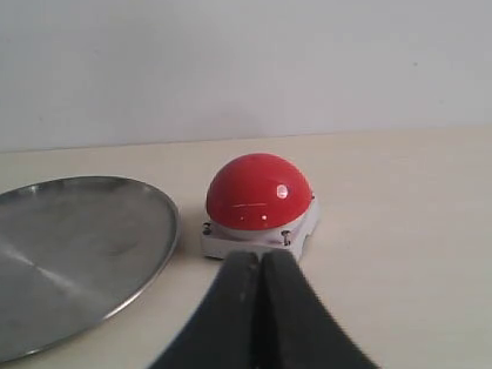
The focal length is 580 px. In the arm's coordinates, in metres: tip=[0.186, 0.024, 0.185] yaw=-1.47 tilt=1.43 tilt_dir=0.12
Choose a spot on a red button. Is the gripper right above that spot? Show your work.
Red button: pixel (260, 190)
Where the gripper would land: below the picture
Gap right in the picture ~ -0.014 m
Gap up in the picture ~ 0.296 m
Picture right, in the arm's axes = (cos(yaw), sin(yaw)) = (cos(-1.47), sin(-1.47)) = (0.101, -0.995)
Picture up, in the arm's axes = (-sin(yaw), cos(yaw)) = (0.995, 0.101)
Move = gap right * picture right + gap up * picture up = -0.014 * (0.101, -0.995) + 0.296 * (0.995, 0.101) = (0.293, 0.044) m
Goal = tip + move = (0.186, 0.024) + (0.293, 0.044) = (0.479, 0.068) m
Length of the move = sqrt(0.293**2 + 0.044**2) = 0.296 m
Lined up (within 0.02 m)? 0.296 >= 0.02, so no
